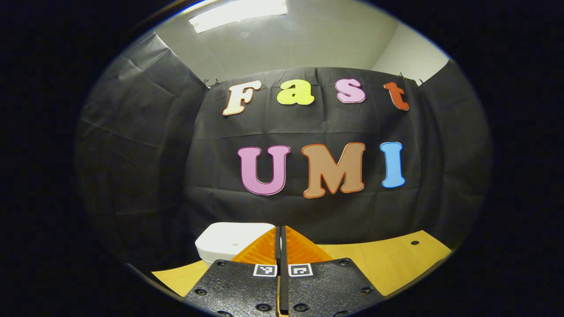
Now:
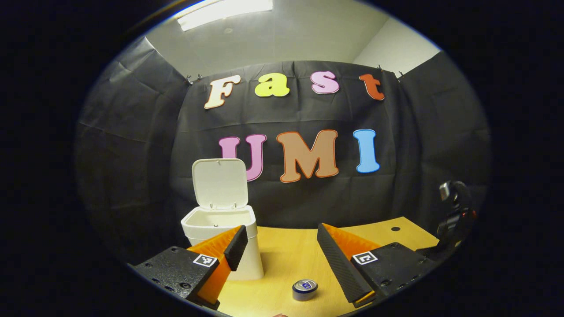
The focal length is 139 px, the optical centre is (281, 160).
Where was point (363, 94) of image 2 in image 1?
[388, 104]
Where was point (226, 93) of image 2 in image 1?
[246, 99]
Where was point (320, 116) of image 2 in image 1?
[347, 128]
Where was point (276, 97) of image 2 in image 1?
[300, 106]
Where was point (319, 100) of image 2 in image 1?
[345, 109]
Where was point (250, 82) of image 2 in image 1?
[271, 88]
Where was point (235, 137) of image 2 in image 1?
[256, 147]
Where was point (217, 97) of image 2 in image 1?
[237, 104]
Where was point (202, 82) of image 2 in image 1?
[221, 87]
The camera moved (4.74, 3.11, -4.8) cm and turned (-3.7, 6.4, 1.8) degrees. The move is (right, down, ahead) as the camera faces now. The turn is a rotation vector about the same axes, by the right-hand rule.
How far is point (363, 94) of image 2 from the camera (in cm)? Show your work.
Same point in image 1: (388, 104)
Lens distortion: too large to triangulate
Depth by eye: about 66.6 cm
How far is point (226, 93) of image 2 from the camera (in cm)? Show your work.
Same point in image 1: (246, 99)
Lens distortion: too large to triangulate
Depth by eye: about 82.2 cm
